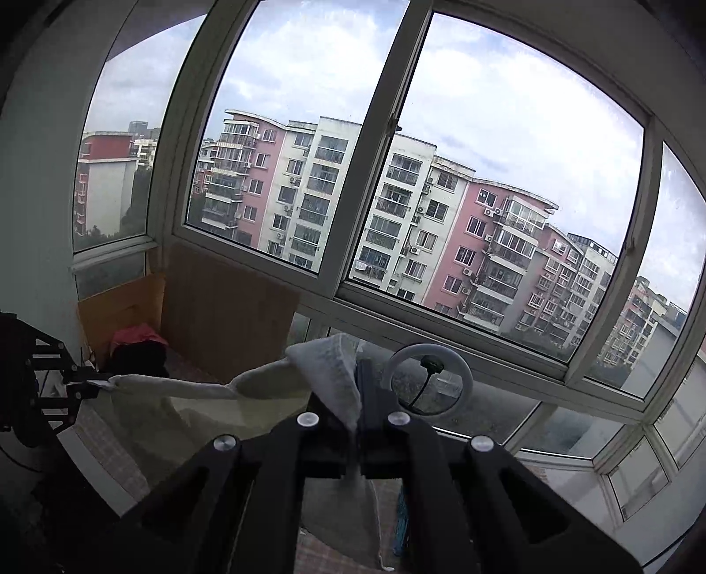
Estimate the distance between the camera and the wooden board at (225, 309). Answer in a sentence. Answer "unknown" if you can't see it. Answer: The distance between the lens and the wooden board at (225, 309) is 82.1 centimetres.
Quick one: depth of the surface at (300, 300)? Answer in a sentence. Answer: The estimated depth of the surface at (300, 300) from the camera is 80.4 centimetres.
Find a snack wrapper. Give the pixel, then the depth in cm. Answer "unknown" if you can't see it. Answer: unknown
